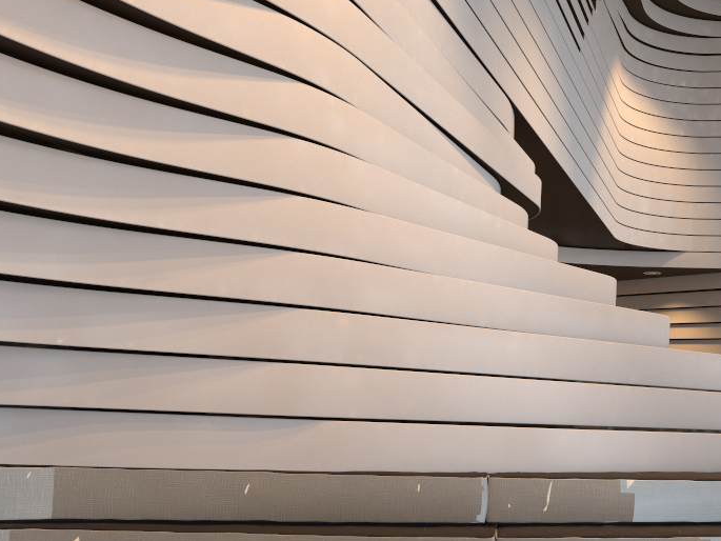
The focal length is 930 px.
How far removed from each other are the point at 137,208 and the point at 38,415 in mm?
685

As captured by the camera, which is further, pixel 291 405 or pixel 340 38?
pixel 340 38

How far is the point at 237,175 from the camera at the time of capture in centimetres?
286

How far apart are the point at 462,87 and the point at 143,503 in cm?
264

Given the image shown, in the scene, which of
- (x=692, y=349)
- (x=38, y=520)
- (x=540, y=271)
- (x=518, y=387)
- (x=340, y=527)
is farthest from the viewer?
(x=692, y=349)

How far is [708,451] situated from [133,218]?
103 inches

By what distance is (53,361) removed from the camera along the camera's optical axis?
2695 millimetres

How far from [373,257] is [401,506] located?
2.81 feet

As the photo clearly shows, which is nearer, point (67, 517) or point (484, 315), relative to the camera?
point (67, 517)

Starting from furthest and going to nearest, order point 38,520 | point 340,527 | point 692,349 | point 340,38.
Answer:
1. point 692,349
2. point 340,38
3. point 340,527
4. point 38,520

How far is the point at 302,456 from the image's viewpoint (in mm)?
2976

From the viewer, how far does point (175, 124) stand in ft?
8.99

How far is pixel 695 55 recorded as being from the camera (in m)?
10.6

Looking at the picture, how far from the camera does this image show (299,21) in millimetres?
3061

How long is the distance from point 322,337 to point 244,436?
16.2 inches

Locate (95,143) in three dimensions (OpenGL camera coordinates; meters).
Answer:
(-0.73, 0.34, -2.55)

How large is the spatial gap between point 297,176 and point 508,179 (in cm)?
232

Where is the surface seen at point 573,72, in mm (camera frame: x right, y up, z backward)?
(1604, 1488, -7288)

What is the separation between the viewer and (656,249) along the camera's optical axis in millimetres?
10352

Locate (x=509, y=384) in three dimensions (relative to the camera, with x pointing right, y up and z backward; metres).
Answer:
(0.56, -0.43, -3.48)

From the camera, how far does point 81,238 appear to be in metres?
2.65

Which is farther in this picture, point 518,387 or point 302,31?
point 518,387

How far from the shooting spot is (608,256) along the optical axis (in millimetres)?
10390
